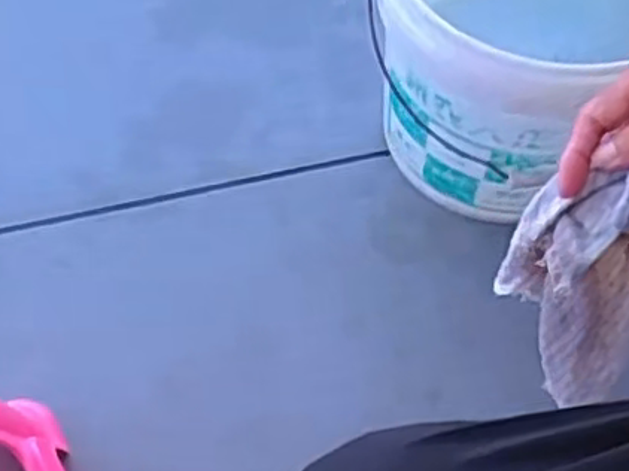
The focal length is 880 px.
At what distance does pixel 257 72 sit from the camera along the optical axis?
2.971 feet

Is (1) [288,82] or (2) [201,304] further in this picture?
(1) [288,82]

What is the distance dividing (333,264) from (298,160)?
0.11m

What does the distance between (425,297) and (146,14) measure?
0.42m

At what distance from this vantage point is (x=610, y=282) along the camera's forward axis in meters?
0.53

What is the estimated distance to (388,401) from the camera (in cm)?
78.3

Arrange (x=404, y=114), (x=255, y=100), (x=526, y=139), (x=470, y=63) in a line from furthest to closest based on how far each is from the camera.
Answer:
(x=255, y=100), (x=404, y=114), (x=526, y=139), (x=470, y=63)

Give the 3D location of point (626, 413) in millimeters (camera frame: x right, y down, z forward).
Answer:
(109, 62, 314)

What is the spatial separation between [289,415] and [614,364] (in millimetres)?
304

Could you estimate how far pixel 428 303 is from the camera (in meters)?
0.80

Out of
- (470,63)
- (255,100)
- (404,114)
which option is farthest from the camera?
(255,100)

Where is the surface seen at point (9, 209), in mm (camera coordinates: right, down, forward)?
(-280, -24, 799)

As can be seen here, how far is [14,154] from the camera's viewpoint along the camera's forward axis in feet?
2.73

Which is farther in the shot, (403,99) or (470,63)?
(403,99)

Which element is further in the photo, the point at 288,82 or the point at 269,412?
the point at 288,82

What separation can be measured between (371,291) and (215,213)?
0.16 meters

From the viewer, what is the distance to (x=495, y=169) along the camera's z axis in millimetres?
714

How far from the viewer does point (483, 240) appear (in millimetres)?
801

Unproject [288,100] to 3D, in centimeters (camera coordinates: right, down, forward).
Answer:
(-2.6, -13.4, 86.9)

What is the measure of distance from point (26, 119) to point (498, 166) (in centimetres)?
45.8

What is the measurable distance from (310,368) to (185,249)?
0.507ft

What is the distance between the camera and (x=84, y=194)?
2.648 feet

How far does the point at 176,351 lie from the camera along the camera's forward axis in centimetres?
77.4
